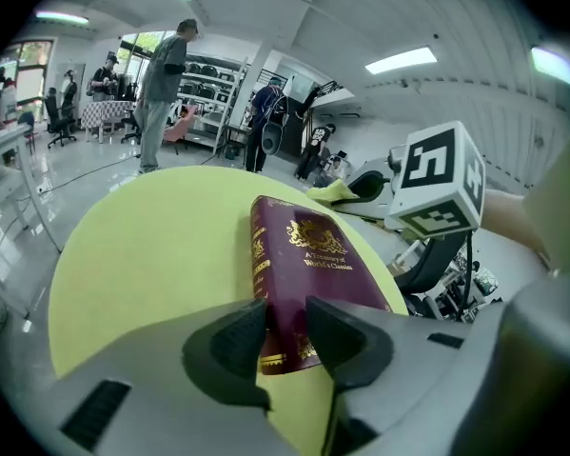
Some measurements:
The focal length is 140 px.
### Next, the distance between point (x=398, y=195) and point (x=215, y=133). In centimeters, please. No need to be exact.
About 381 cm apart.

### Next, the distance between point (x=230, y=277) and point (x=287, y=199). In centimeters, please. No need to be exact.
About 28 cm apart.

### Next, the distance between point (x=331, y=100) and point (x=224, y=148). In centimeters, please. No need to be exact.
About 403 cm apart.

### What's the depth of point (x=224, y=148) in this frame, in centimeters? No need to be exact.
It's about 262 cm away.

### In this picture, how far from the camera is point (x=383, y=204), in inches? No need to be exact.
It's about 6 in away.

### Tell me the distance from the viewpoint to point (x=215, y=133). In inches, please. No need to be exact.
About 109 in from the camera.

